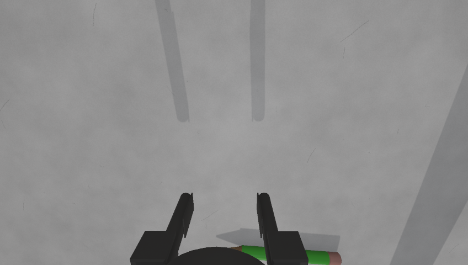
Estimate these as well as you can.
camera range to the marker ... 9.0 inches.
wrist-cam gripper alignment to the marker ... 3.6 inches to the right; 3.5 inches down.
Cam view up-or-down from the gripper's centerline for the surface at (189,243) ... Down.
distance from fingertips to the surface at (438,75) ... 8.0 inches.
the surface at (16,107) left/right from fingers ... 7.2 inches to the left.
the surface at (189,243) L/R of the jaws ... Left.
